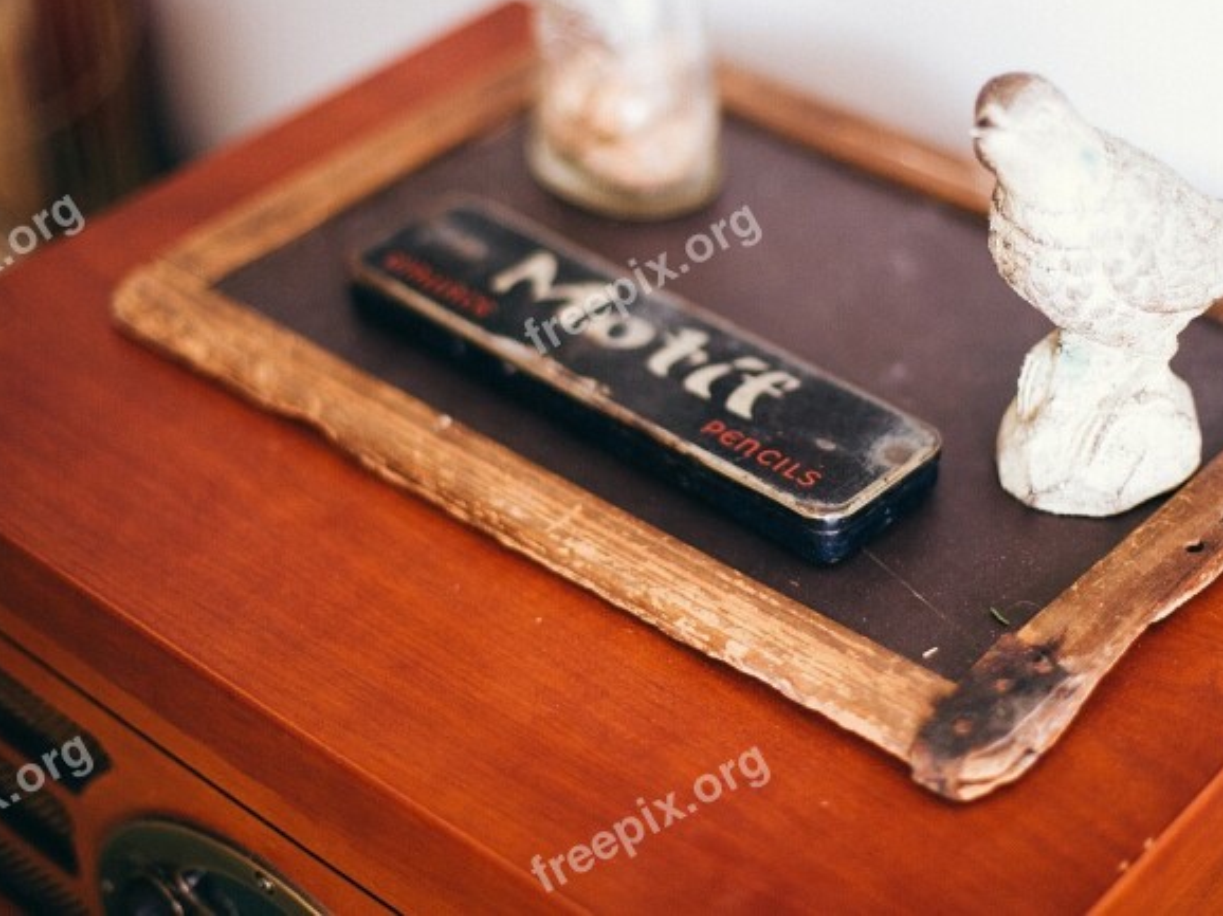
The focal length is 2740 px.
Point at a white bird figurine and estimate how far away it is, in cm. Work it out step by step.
Pixel: (1120, 290)
Endpoints: (1090, 515), (1137, 151)
Size in pixels = sqrt((1137 - 1090)^2 + (515 - 151)^2) = 367 px
True size: about 9.8 cm
Distance from the camera = focal length * true size / size in pixels = 2740 * 9.8 / 367 = 73.2 cm
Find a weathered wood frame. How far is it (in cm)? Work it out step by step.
Pixel: (673, 570)
Endpoints: (123, 295), (1213, 570)
Size in pixels = sqrt((1213 - 123)^2 + (570 - 295)^2) = 1124 px
True size: about 31.4 cm
Distance from the camera = focal length * true size / size in pixels = 2740 * 31.4 / 1124 = 76.5 cm
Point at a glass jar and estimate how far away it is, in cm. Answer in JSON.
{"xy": [625, 41], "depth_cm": 87.4}
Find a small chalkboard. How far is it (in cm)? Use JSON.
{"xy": [824, 299], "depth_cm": 85.2}
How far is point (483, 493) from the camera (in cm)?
77.3
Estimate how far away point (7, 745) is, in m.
0.843
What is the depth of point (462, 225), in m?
0.858
